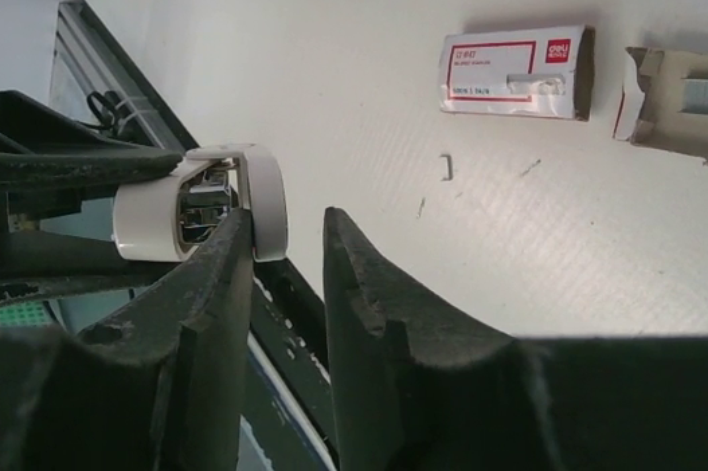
Taking its longest dimension, the box located at [512, 73] measures about 6.8 cm.
The width across the box located at [512, 73] works out to 3.6 cm.
